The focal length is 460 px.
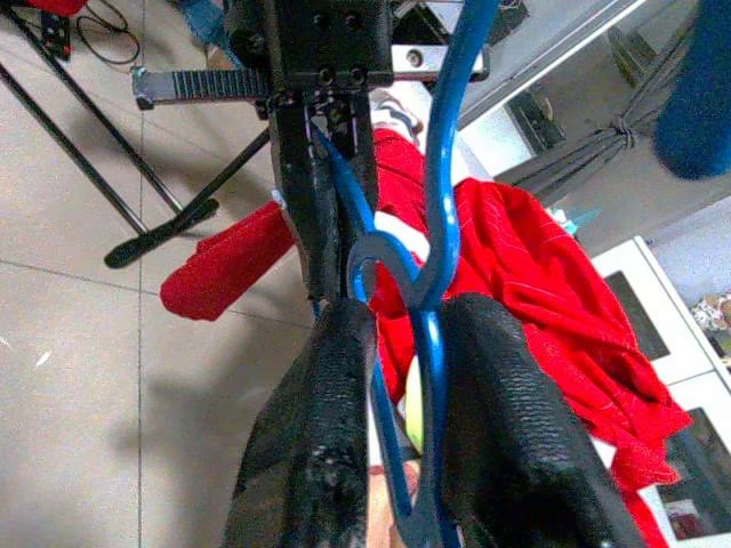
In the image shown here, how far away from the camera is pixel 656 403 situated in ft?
1.076

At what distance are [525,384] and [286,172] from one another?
0.106 meters

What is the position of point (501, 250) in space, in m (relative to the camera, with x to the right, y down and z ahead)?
(0.116, -0.015, 0.390)

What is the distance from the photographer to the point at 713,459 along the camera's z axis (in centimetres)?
101.8

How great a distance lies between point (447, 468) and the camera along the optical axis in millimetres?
73

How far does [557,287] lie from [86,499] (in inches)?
32.72

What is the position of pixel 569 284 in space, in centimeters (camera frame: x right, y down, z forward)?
(17.1, 1.3, 38.5)

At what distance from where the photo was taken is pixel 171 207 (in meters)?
1.199

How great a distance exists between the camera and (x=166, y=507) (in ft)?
2.804

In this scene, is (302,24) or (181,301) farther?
(181,301)

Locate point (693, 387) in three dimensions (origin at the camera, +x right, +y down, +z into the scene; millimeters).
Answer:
(748, 270, 1046)

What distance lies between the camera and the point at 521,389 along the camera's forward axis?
2.50 inches

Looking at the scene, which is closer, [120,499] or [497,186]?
[497,186]

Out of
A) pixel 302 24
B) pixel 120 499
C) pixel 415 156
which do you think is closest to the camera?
pixel 302 24

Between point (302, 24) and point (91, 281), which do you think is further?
point (91, 281)

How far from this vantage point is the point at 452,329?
0.263ft

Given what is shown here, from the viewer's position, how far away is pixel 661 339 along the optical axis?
3.625 ft

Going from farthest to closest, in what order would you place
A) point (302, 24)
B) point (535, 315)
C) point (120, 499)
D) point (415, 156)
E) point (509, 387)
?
point (120, 499) > point (415, 156) > point (535, 315) > point (302, 24) > point (509, 387)

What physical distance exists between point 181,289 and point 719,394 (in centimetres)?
113.3

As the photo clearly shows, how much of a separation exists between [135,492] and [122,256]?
1.558 feet

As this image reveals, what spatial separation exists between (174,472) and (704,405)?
1138 mm

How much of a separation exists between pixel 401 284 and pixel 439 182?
2.3cm

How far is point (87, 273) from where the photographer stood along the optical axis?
949 mm
